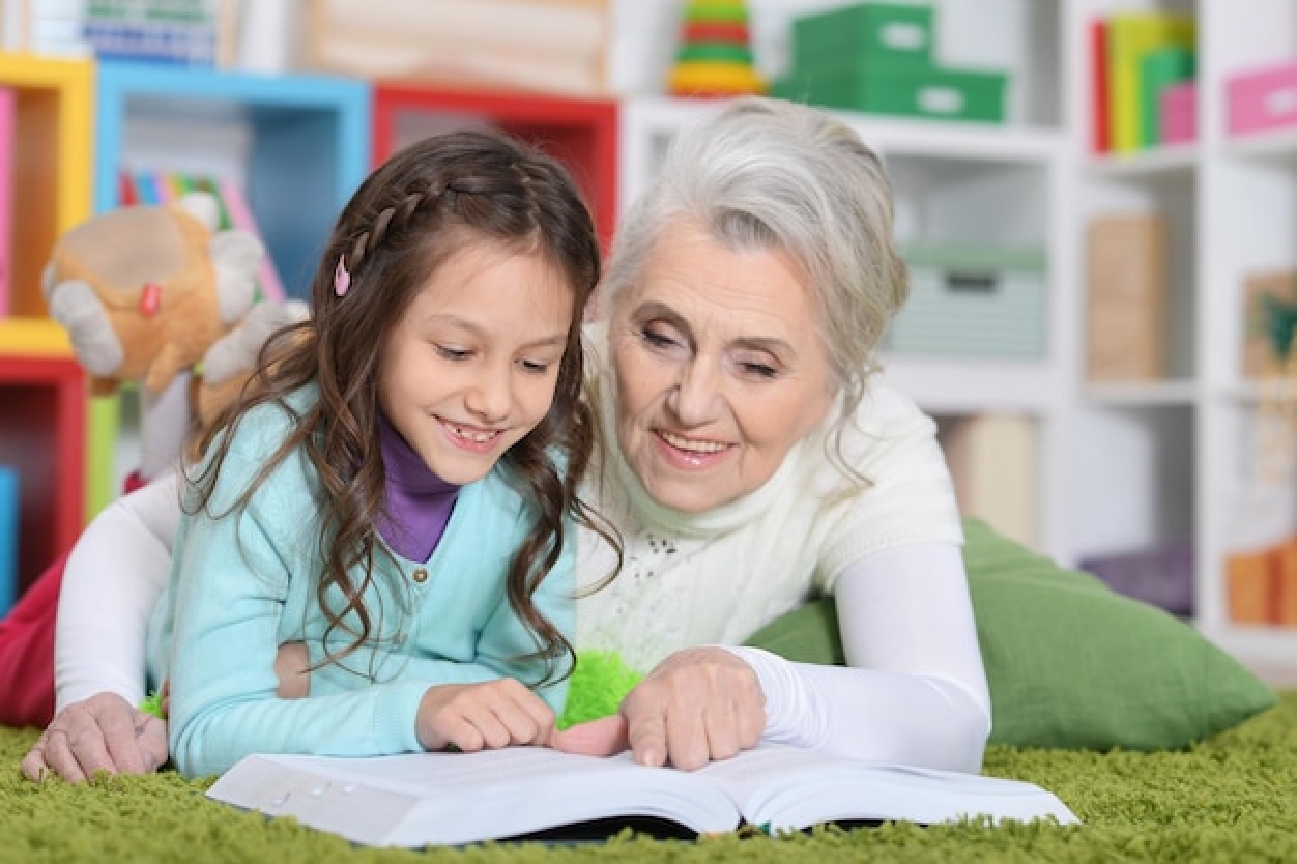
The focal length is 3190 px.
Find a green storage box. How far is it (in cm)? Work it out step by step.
Location: (902, 92)
Endpoints: (771, 85), (1003, 98)
Size in the image = √((1003 − 771)² + (98 − 85)²) = 232 px
True size ≈ 28.3 cm
Depth = focal length × true size / size in the image = 3190 × 28.3 / 232 = 389.1 cm
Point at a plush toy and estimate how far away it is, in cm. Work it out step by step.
Location: (160, 309)
Endpoints: (141, 206), (183, 450)
Size in the image = √((183 − 141)² + (450 − 206)²) = 248 px
True size ≈ 19.3 cm
Depth = focal length × true size / size in the image = 3190 × 19.3 / 248 = 248.3 cm
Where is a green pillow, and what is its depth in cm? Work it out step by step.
Location: (1068, 657)
Endpoints: (769, 624), (1271, 703)
Size in the image = √((1271 − 769)² + (703 − 624)²) = 508 px
True size ≈ 38.2 cm
Depth = focal length × true size / size in the image = 3190 × 38.2 / 508 = 239.9 cm
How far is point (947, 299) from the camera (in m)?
3.85
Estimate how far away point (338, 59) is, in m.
3.52
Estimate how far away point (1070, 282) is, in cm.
396.7
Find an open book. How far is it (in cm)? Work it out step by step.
Location: (606, 794)
Endpoints: (208, 794), (1065, 807)
Size in the image = √((1065 − 208)² + (807 − 794)²) = 857 px
True size ≈ 49.2 cm
Depth = focal length × true size / size in the image = 3190 × 49.2 / 857 = 183.1 cm
